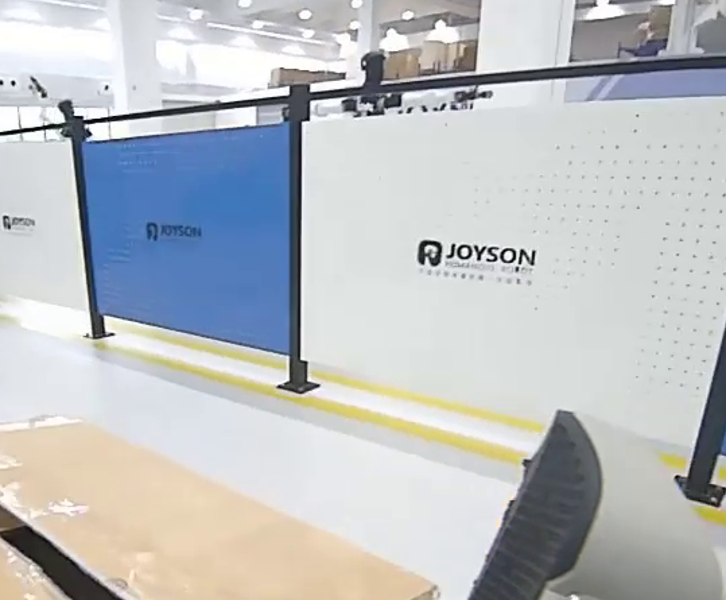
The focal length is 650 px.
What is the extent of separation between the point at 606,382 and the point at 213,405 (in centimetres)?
138.1

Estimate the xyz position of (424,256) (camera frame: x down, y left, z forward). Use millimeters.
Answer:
(-124, -204, 2454)

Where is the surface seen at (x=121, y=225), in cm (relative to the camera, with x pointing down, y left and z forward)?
(-34.0, 119.4, 311.6)

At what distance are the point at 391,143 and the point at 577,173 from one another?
641 mm

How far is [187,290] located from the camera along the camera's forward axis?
9.902 feet

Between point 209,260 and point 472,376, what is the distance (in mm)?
1276

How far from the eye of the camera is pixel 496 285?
2337 millimetres

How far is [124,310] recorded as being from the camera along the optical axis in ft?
10.554

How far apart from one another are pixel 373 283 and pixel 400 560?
1218 mm

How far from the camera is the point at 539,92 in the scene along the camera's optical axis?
222.4 centimetres

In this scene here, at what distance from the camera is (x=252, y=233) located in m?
2.801

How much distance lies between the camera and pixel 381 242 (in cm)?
253.0

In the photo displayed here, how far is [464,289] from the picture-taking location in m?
2.408

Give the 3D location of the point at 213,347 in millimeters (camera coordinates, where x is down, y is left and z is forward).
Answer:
(262, 739, 3100)

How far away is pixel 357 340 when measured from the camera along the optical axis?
268.1cm

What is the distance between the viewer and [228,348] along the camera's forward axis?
10.080ft

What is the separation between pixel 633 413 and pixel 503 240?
684 mm

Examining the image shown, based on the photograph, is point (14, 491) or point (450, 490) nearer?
point (14, 491)

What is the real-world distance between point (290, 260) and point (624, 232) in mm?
1241
